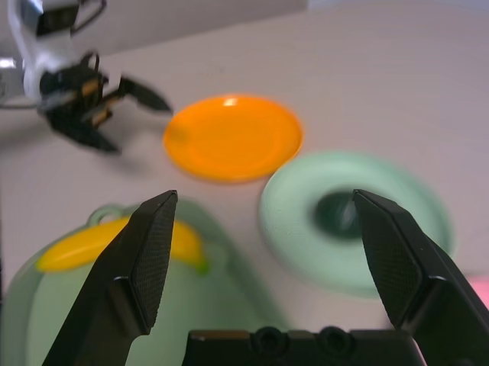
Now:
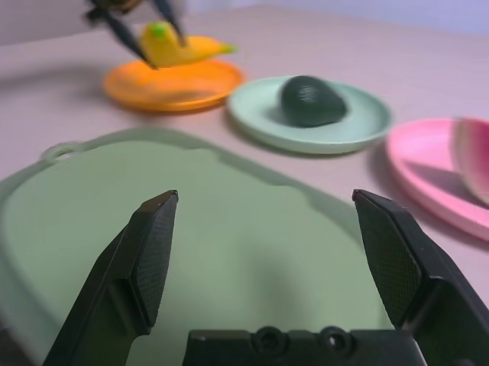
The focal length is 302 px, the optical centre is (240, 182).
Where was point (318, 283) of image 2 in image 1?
out of view
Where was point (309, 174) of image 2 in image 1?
[311, 300]
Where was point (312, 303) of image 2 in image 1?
out of view
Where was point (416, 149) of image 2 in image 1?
hidden
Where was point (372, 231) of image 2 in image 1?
on the gripper
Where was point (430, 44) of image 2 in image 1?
out of view
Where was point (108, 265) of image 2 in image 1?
on the gripper
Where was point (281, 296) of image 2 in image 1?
out of view
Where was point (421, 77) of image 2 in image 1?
out of view
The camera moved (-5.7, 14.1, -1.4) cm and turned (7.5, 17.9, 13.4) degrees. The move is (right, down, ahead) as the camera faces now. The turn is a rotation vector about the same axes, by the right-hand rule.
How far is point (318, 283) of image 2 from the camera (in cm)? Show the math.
In image 1: out of view, so can't triangulate
Depth by eye ≈ 18.9 cm
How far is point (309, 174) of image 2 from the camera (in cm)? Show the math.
In image 1: (311, 300)
Lens distortion: small
With the camera's turn undone = (311, 300) rotated by (-7.5, -17.9, -13.4) degrees = (248, 333)
Shift in y = 333 − 174 = 159 px
Pixels from centre = 333 − 182 = 151 px
Depth = (focal length × move down − pixels from centre × move ahead) / shift = (302 × 14.1 − 151 × (-1.4)) / 159 = (4258.2 − (-211.4)) / 159 = 4469.6 / 159 = 28.1 cm
